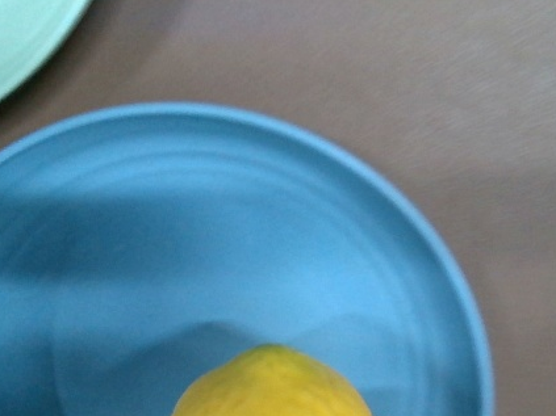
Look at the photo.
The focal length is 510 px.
> How much distance separates the camera from the spot at pixel <430, 114>, in millimetres?
approximately 166 mm
> what is distance of the spot at pixel <137, 3> to the camera
I need it in millimetres.
approximately 170 mm
> What's the depth to the spot at pixel <498, 22>, in millimetres?
approximately 161 mm
> Give an estimate of the distance between the spot at pixel <498, 22> and the spot at pixel <115, 403>. I need it in millimetres.
approximately 180 mm
> From the camera, how far is the spot at pixel <70, 358>, in millimetres?
approximately 176 mm
> For this image, determine the depth of the spot at pixel <115, 403>. I need it in millimetres.
approximately 176 mm
> How far from the camera would you say the spot at pixel <514, 372> is, in millimetres?
approximately 172 mm
